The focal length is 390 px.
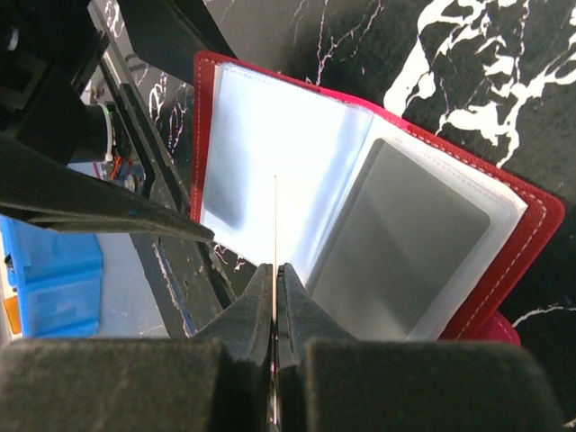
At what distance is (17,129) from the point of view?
0.143 meters

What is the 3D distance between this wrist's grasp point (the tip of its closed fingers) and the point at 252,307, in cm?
5.2

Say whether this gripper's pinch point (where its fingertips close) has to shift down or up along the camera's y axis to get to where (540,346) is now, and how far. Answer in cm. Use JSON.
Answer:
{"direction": "down", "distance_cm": 2.1}

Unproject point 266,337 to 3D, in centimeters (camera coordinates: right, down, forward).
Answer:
(-0.4, 2.5, 8.1)

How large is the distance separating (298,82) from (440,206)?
80 mm

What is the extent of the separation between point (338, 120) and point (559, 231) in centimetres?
8.3

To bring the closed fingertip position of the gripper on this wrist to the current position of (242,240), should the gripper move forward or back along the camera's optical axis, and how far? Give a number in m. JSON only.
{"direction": "forward", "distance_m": 0.050}

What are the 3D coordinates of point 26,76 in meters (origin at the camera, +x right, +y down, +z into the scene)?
(-0.099, -0.053, 0.145)

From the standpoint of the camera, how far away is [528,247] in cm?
11.9

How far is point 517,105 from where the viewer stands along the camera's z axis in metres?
0.119

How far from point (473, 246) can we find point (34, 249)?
583 millimetres

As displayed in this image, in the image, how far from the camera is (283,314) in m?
0.094

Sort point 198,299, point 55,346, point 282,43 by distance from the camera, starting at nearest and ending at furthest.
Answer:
point 55,346, point 282,43, point 198,299

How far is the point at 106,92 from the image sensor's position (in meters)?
0.435

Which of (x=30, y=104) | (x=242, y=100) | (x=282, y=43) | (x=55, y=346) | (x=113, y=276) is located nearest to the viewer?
(x=55, y=346)

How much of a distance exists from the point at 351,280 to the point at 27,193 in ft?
0.410

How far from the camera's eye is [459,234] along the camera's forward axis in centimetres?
13.2

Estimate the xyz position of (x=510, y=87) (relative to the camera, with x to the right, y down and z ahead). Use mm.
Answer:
(68, -39, 120)

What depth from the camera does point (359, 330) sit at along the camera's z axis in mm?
169

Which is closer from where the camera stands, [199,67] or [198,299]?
[199,67]

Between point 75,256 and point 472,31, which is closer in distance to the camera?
point 472,31

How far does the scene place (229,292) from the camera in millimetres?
292

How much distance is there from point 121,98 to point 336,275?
1.103ft

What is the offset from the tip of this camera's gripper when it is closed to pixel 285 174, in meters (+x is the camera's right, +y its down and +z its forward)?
(0.004, -0.039, 0.023)

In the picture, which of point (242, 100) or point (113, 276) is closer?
point (242, 100)

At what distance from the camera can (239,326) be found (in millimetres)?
84

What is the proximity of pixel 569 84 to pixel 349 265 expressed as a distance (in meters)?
0.098
